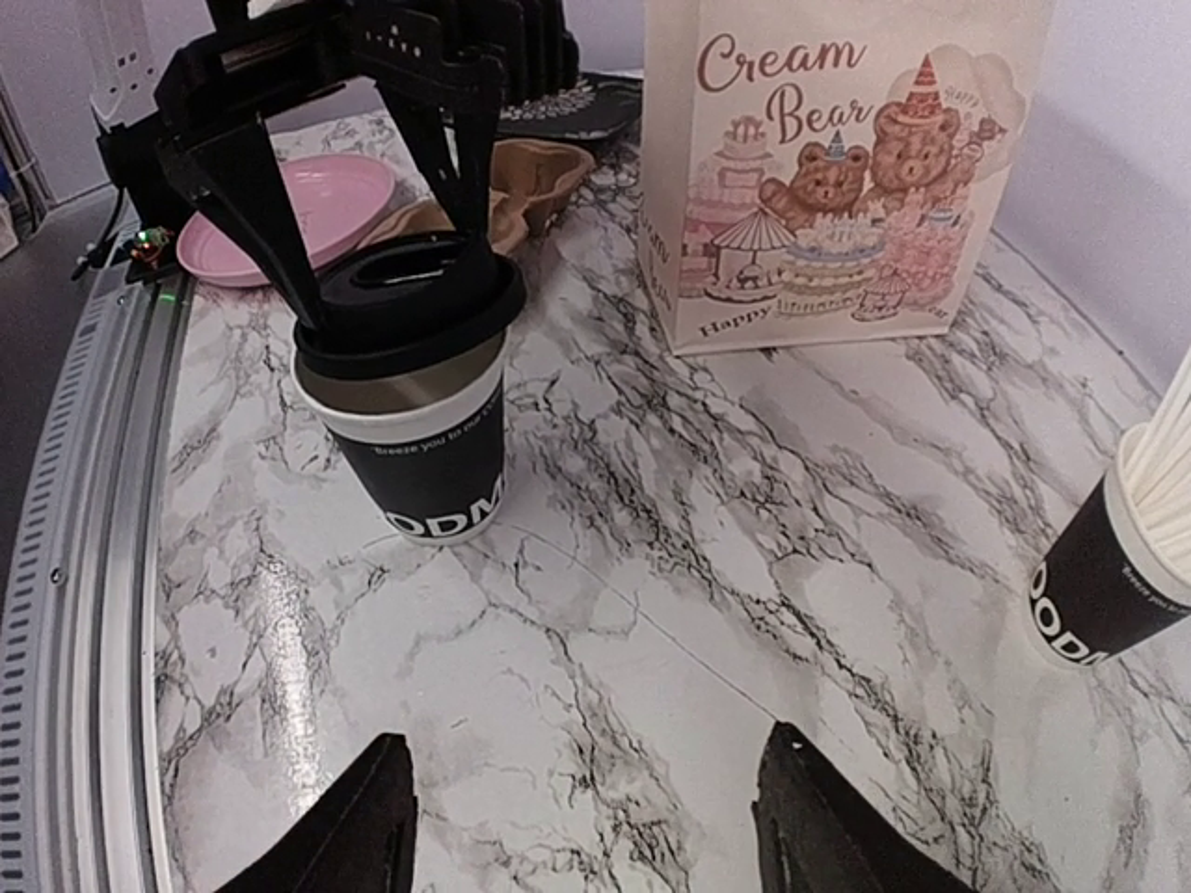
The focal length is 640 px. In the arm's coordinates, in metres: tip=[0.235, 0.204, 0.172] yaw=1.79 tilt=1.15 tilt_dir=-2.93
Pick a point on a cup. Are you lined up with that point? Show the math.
Cup: pixel (1106, 594)
Going straight down, the gripper lands at: (580, 842)
Gap right in the image ~ 0.225 m
Gap up in the image ~ 0.059 m
Image right, in the arm's axes = (cos(yaw), sin(yaw)) = (cos(1.79), sin(1.79)) = (-0.217, 0.976)
Image up, in the arm's axes = (-sin(yaw), cos(yaw)) = (-0.976, -0.217)
Move = gap right * image right + gap up * image up = 0.225 * (-0.217, 0.976) + 0.059 * (-0.976, -0.217) = (-0.106, 0.207) m
Goal = tip + move = (0.235, 0.204) + (-0.106, 0.207) = (0.129, 0.411) m
Distance to move = sqrt((-0.106)**2 + 0.207**2) = 0.233 m
Lined up (within 0.02 m)? 0.233 >= 0.02, so no
